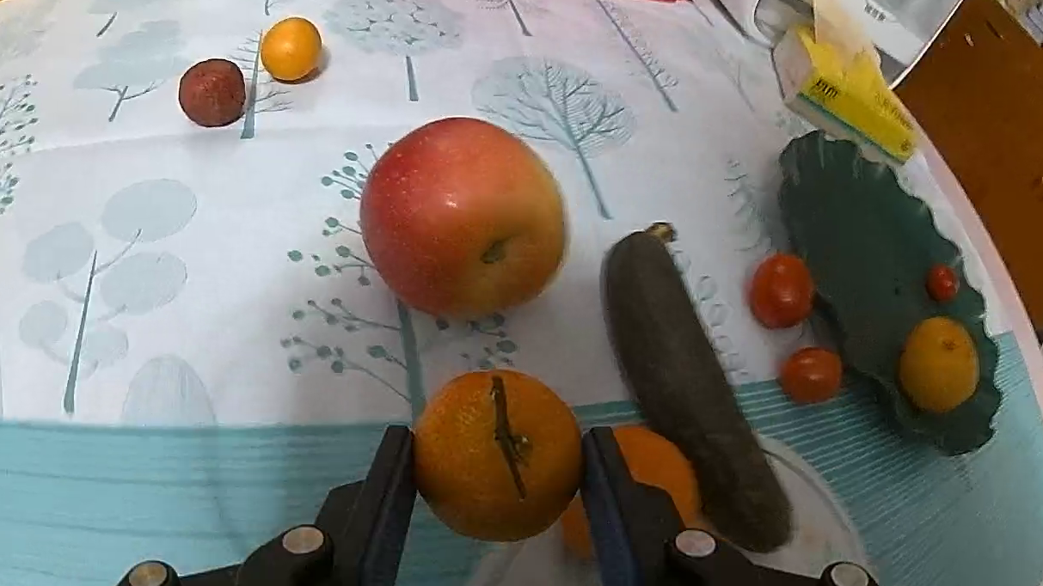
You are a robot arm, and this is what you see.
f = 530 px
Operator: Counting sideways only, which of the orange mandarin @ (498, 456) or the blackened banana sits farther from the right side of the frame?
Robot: The orange mandarin
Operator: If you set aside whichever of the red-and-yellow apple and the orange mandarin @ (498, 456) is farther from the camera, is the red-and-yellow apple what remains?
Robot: No
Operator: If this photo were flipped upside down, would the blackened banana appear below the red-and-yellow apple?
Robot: No
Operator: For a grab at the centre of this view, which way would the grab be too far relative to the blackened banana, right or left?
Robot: Left
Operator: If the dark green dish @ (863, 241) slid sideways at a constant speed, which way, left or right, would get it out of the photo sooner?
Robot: Right
